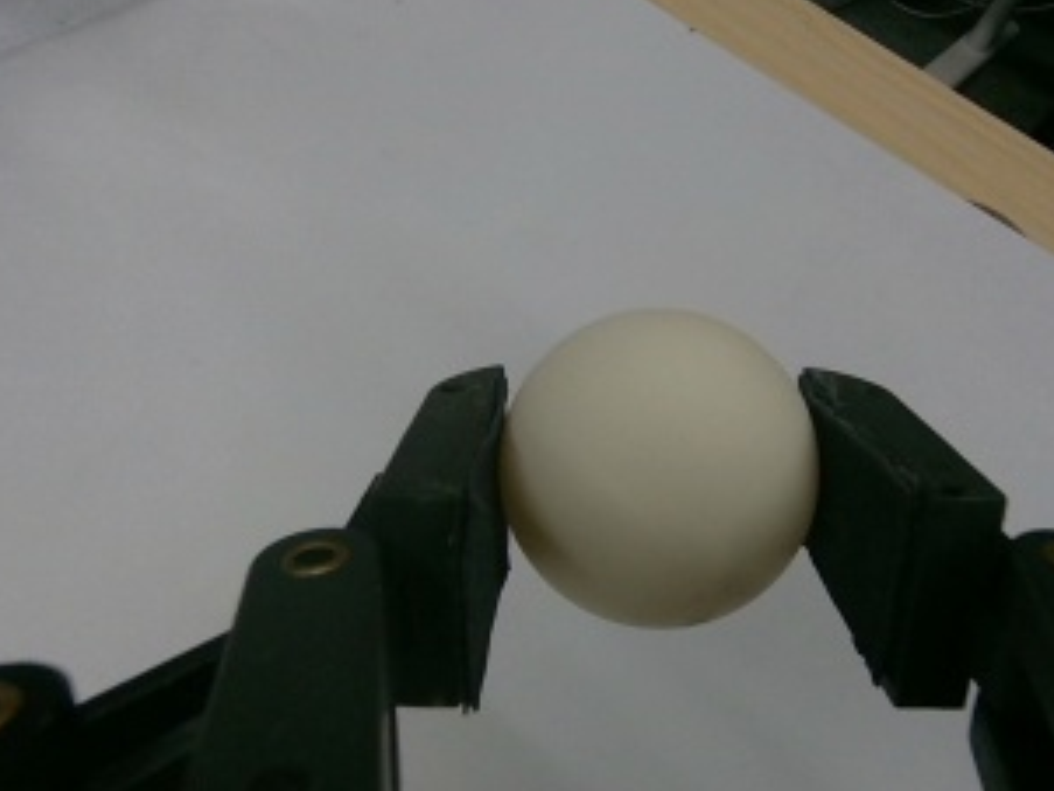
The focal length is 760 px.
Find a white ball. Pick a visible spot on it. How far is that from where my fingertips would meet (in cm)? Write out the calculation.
Where the fingertips would meet: at (650, 428), depth ≈ 11.2 cm
White ball: at (660, 449), depth ≈ 8.0 cm
Ahead = object depth − fingertip depth = 8.0 − 11.2 = -3.2 cm
Right of the fingertips ≈ -0.2 cm
Down from the fingertips ≈ 0.0 cm
Total distance = √(ahead² + right² + down²) = √((-3.2)² + (-0.2)² + 0.0²) = 3.2 cm
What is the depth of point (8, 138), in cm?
23.7
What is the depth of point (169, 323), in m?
0.212
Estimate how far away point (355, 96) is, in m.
0.268
